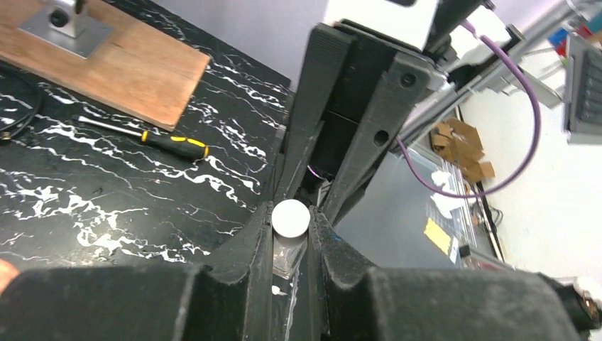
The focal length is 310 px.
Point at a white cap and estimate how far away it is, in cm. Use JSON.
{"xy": [291, 212], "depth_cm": 12.2}
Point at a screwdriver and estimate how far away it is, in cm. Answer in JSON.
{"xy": [187, 147], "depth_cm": 50.2}
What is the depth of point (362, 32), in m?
0.17
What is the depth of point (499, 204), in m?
2.49
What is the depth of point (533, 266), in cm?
208.3
